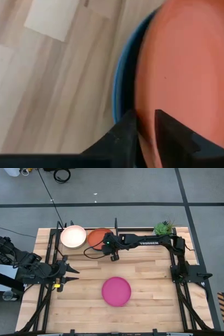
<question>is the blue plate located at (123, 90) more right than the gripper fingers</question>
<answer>nope</answer>
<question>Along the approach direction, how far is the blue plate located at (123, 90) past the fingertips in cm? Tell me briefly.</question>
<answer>Roughly 1.9 cm ahead of the tips.</answer>
